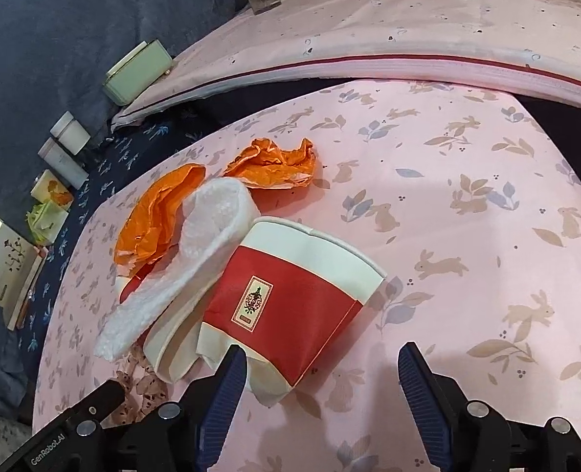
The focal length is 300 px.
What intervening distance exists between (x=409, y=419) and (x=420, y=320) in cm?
5.1

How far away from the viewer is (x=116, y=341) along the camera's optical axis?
0.14 meters

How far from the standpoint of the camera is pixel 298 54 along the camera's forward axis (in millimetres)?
328

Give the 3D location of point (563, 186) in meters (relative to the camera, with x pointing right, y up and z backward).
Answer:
(0.173, 0.040, -0.135)

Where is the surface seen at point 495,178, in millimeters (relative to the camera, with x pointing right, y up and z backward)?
(131, 42, -163)

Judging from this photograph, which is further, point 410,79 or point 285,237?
point 410,79

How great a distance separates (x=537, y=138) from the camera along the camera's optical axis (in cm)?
16.5

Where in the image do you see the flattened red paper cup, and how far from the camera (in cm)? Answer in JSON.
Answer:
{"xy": [291, 303], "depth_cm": 13.9}

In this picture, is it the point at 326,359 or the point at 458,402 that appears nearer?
the point at 458,402

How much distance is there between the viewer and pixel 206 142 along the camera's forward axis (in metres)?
0.36

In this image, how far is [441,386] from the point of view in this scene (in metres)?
0.08

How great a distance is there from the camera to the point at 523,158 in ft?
0.53

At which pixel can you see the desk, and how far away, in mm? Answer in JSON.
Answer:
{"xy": [467, 259], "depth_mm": 144}

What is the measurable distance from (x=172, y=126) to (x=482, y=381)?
27.69 inches

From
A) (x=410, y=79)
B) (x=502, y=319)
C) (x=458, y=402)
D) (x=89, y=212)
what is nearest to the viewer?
(x=458, y=402)

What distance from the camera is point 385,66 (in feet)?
0.88

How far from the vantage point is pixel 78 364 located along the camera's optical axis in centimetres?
26.2

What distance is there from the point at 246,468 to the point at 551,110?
1.212 ft

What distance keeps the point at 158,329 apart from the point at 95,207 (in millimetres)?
538
